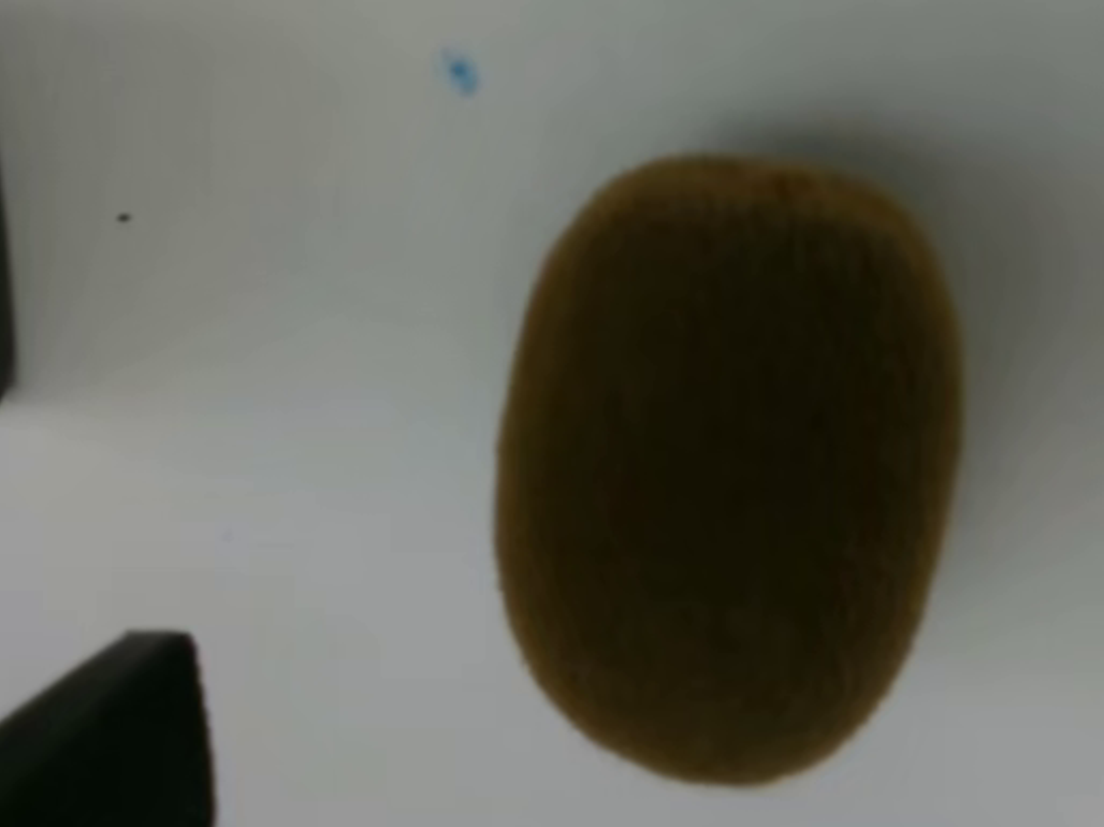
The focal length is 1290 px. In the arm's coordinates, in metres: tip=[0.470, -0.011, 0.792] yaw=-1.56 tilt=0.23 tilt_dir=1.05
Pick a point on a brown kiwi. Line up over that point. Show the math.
Brown kiwi: at (724, 467)
Spot straight below the gripper: (745, 585)
Offset right in the picture ~ -0.002 m
Offset up in the picture ~ 0.013 m
Picture right, in the arm's axes = (cos(yaw), sin(yaw)) = (cos(-1.56), sin(-1.56)) = (0.011, -1.000)
Picture up, in the arm's axes = (-sin(yaw), cos(yaw)) = (1.000, 0.011)
Move = offset right * picture right + offset up * picture up = -0.002 * (0.011, -1.000) + 0.013 * (1.000, 0.011) = (0.013, 0.002) m
Goal = tip + move = (0.470, -0.011) + (0.013, 0.002) = (0.483, -0.009) m
Distance to move = sqrt(0.013**2 + 0.002**2) = 0.013 m
Lined up before the move (within 0.02 m)? 0.013 < 0.02, so yes
